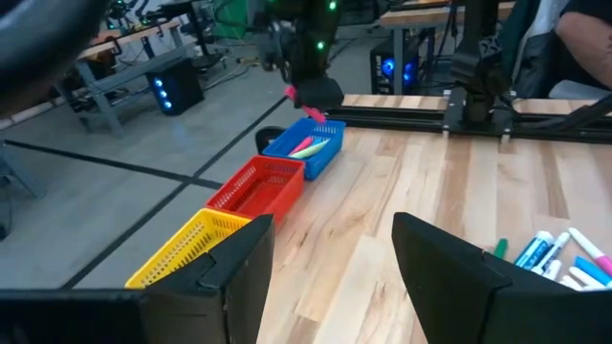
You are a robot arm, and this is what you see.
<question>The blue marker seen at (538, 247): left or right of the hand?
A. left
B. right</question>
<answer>B</answer>
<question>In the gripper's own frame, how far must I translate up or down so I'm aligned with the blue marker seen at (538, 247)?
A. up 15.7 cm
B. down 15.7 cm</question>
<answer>B</answer>
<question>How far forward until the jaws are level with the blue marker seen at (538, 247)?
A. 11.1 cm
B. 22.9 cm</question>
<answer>B</answer>
